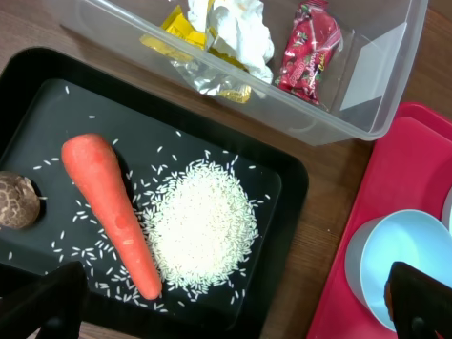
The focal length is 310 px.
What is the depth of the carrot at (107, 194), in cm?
25.8
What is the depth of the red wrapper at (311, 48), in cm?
33.8
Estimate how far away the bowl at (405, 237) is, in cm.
32.4
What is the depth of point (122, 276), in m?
0.274
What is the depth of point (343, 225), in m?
0.339
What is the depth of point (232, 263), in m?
0.300
